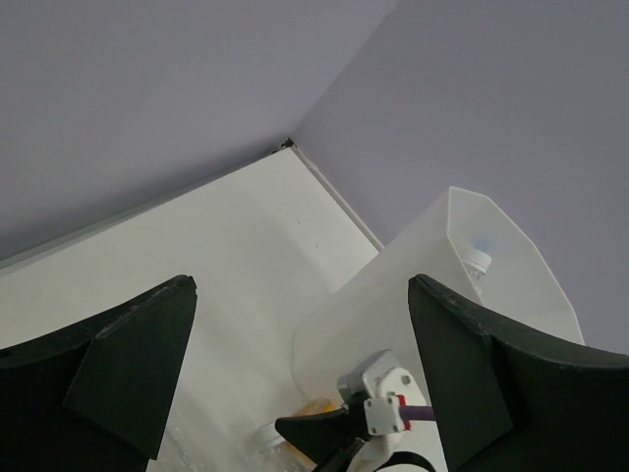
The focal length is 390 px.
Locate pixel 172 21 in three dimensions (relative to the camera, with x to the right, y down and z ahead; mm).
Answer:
(-113, -172, 297)

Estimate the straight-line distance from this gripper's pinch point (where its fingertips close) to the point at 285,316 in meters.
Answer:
0.399

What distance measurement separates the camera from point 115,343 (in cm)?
9.1

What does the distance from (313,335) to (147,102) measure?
1.028 ft

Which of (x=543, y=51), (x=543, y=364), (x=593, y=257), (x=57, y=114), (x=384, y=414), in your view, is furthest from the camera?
(x=593, y=257)

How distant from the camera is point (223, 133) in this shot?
54.5 centimetres

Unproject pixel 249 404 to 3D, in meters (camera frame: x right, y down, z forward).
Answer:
(-0.078, 0.186, 0.437)

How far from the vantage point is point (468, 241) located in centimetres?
46.7

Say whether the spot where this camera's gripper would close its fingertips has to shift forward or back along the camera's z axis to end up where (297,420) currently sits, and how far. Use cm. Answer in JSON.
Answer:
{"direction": "forward", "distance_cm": 18.2}

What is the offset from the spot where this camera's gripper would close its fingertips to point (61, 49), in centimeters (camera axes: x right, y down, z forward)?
(-16.2, -14.2, 9.9)

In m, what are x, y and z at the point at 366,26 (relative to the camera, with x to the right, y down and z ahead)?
(0.074, -0.329, 0.583)

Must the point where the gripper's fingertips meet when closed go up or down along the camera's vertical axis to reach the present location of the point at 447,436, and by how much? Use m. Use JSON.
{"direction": "down", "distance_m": 0.041}

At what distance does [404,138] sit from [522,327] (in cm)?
63.8

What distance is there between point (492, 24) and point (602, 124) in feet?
0.698

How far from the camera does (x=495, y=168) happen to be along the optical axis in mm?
635

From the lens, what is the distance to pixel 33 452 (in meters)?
0.067

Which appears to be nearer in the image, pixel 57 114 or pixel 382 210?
pixel 57 114

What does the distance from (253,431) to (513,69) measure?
60.6 centimetres

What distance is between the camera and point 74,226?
0.450 metres

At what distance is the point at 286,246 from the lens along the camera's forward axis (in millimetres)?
612

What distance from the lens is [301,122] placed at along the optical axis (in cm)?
76.8

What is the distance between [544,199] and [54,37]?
0.658m

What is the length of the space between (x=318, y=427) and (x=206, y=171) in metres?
0.437

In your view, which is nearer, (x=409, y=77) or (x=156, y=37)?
(x=156, y=37)

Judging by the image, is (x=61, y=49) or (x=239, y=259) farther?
(x=239, y=259)

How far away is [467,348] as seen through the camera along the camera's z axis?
0.096 metres

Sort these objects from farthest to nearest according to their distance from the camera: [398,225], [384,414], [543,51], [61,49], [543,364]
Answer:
1. [398,225]
2. [543,51]
3. [61,49]
4. [384,414]
5. [543,364]
